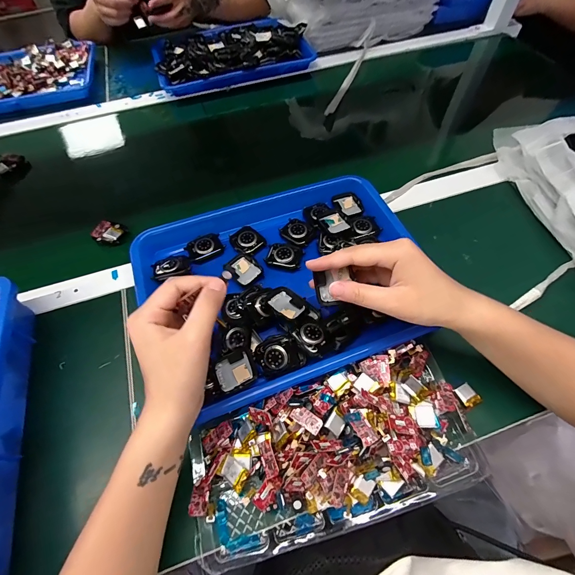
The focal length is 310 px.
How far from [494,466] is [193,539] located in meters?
0.691

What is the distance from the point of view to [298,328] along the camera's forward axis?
318 millimetres

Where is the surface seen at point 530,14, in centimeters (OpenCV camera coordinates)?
(58.8, -65.9, 75.2)

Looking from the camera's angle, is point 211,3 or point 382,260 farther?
point 211,3

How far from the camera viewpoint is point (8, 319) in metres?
0.326

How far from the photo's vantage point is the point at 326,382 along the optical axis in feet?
1.020

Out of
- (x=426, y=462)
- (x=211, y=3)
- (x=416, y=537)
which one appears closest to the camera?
(x=426, y=462)

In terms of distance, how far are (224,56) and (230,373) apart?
649 mm

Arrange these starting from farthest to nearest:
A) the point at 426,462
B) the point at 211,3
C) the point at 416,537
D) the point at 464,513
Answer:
the point at 211,3 → the point at 464,513 → the point at 416,537 → the point at 426,462

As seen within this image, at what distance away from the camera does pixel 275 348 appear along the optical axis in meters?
0.311

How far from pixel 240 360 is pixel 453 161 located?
988mm

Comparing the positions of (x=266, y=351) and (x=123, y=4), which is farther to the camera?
(x=123, y=4)

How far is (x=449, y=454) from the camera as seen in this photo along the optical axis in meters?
0.291

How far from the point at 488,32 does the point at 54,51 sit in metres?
1.000

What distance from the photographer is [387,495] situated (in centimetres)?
28.0

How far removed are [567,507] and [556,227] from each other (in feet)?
1.859

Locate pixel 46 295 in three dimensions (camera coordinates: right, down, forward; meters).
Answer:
(-0.302, 0.010, 0.390)

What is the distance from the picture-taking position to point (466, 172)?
1.685 ft

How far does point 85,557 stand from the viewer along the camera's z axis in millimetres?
213

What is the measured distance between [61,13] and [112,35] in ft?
0.491

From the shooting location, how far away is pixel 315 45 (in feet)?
2.286

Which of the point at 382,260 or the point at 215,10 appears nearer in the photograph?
the point at 382,260

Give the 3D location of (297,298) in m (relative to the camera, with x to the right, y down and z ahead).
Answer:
(0.011, 0.012, 0.348)
